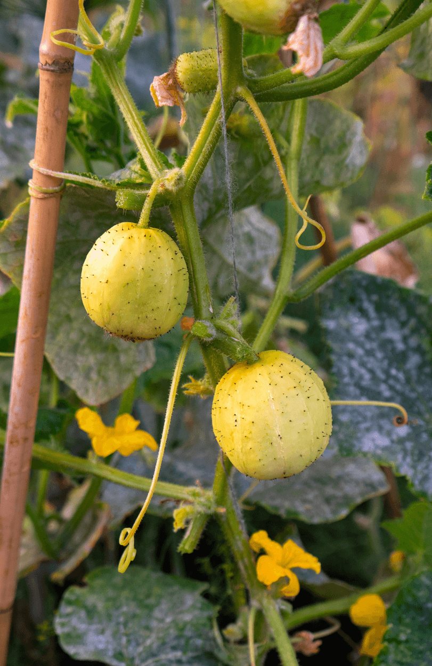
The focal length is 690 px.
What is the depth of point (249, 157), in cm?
49.2
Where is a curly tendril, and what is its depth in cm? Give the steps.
Position in the image: (128, 531)
Edges: (122, 572), (190, 335)
Size in the image = sqrt((190 - 122)^2 + (572 - 335)^2) = 247 px
True size ≈ 13.3 cm
Depth = focal length * true size / size in the image = 690 * 13.3 / 247 = 37.2 cm
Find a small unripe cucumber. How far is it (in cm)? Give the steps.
Position in the image: (271, 416)
Edges: (266, 352), (277, 478)
Size in the image = sqrt((277 - 266)^2 + (478 - 352)^2) = 126 px
True size ≈ 6.5 cm
Depth = focal length * true size / size in the image = 690 * 6.5 / 126 = 35.6 cm
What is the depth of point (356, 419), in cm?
54.4
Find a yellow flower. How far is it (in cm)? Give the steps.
Position in the image: (114, 434)
Edges: (78, 422), (157, 447)
Size in the image = sqrt((157 - 78)^2 + (447 - 422)^2) = 83 px
True size ≈ 5.7 cm
Depth = focal length * true size / size in the image = 690 * 5.7 / 83 = 47.4 cm
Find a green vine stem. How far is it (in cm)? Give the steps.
Position in the image: (288, 227)
Edges: (260, 351), (304, 99)
Size in the image = sqrt((304 - 260)^2 + (351 - 99)^2) = 256 px
True size ≈ 17.1 cm
Depth = focal length * true size / size in the image = 690 * 17.1 / 256 = 46.1 cm
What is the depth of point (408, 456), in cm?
52.8
